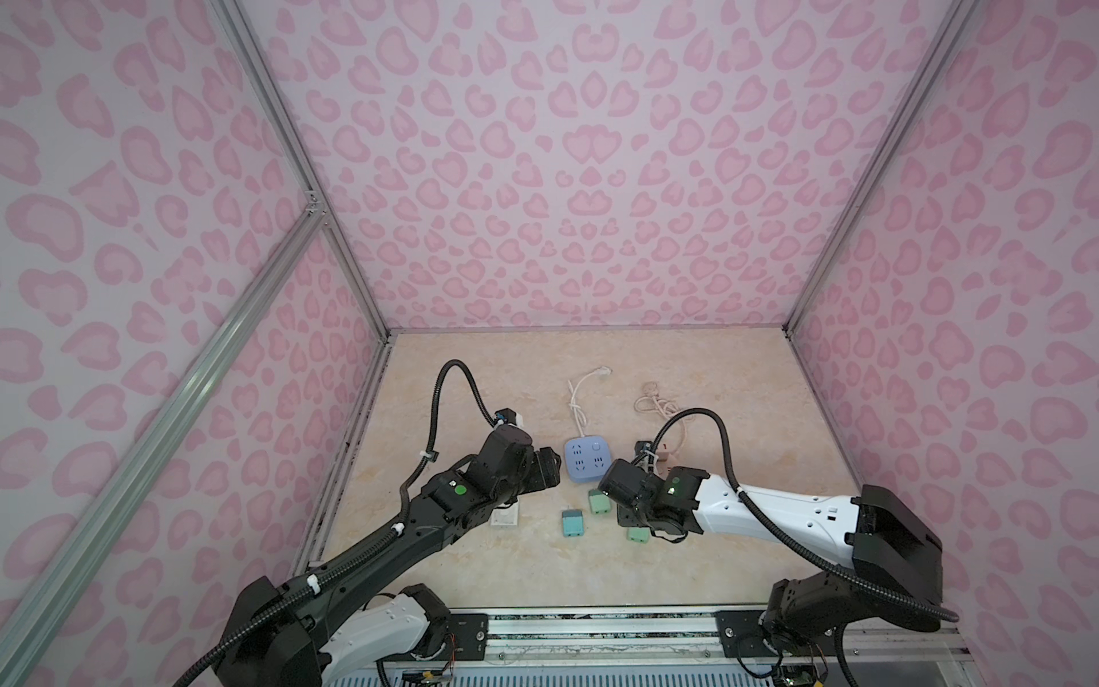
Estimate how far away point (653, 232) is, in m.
1.038
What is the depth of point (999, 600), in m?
0.687
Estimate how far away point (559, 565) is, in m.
0.830
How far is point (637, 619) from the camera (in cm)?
77.7
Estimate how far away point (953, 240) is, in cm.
76.2
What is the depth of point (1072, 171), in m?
0.581
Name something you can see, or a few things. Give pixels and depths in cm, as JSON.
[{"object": "teal plug adapter", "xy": [573, 522], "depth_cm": 86.2}, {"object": "aluminium frame diagonal bar", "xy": [130, 470], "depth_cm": 53.2}, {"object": "aluminium base rail", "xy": [625, 642], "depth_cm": 75.1}, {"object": "white power strip cable", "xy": [603, 371], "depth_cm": 111.2}]
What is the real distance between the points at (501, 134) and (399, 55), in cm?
21.4
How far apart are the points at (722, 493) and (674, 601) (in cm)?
36.3
